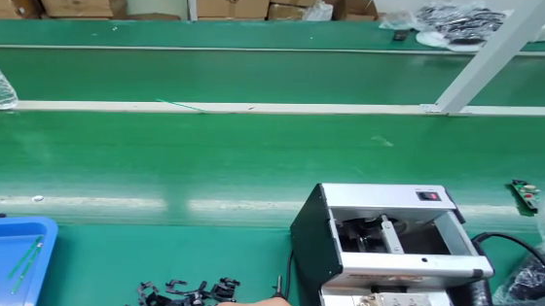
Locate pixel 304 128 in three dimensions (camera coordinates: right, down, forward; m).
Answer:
(0.062, -0.061, 0.709)

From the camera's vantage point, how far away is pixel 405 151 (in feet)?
2.230

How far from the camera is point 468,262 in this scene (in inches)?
10.75

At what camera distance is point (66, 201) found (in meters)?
0.434

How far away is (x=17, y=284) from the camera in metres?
0.291

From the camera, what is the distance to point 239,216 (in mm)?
457

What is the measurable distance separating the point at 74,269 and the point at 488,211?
657mm

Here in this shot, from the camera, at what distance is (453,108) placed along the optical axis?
2.705 feet

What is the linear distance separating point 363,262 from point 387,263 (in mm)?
21

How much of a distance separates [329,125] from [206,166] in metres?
0.308

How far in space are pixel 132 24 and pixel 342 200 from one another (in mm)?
1268

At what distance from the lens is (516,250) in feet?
1.538

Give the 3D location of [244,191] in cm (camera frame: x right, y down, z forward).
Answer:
(-4.6, 8.4, 50.9)

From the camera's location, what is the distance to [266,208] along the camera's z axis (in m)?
0.482

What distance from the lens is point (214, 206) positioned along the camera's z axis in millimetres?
466

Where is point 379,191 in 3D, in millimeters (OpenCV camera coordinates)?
(107, 55, 335)
